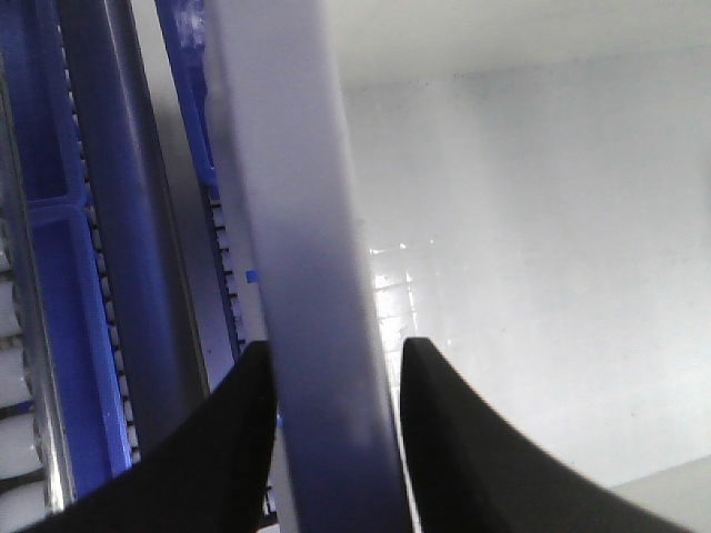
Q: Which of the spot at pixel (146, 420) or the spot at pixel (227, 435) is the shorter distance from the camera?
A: the spot at pixel (227, 435)
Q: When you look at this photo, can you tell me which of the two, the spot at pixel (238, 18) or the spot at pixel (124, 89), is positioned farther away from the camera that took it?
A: the spot at pixel (124, 89)
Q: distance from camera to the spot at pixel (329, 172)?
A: 8.9 cm
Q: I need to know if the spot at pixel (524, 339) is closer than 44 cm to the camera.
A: yes
